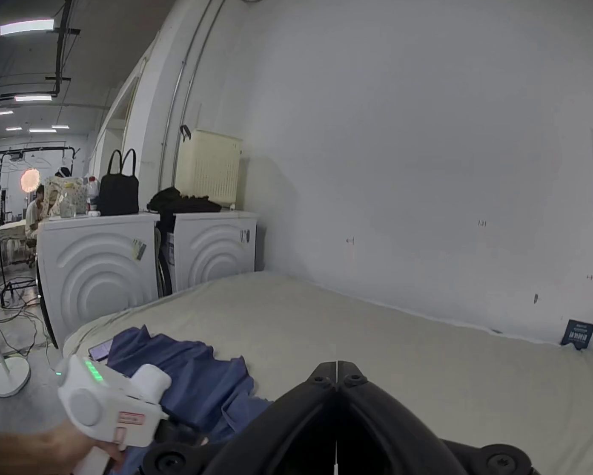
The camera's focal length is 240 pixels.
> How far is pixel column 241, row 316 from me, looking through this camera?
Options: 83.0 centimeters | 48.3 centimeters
83.0 centimeters
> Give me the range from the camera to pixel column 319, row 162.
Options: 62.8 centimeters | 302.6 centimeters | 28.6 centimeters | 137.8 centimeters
137.8 centimeters
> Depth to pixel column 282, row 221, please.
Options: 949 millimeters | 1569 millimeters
1569 millimeters
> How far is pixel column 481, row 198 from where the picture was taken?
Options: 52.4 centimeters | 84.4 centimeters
84.4 centimeters
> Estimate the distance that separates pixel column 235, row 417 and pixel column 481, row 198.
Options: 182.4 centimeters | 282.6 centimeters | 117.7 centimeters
117.7 centimeters
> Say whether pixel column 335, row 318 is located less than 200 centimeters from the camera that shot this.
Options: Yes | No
Yes
